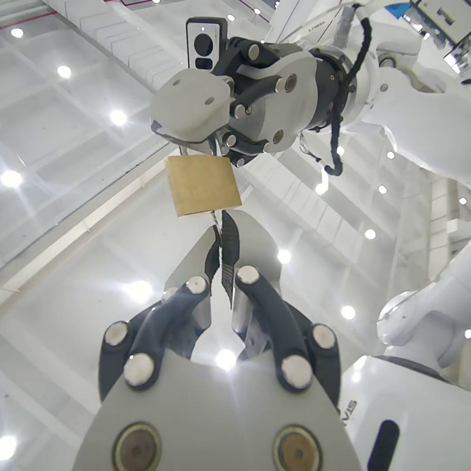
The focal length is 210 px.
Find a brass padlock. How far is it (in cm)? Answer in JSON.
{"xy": [201, 184], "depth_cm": 13.8}
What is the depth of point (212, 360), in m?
2.651
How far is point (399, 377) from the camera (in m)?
0.264
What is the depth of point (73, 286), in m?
2.584
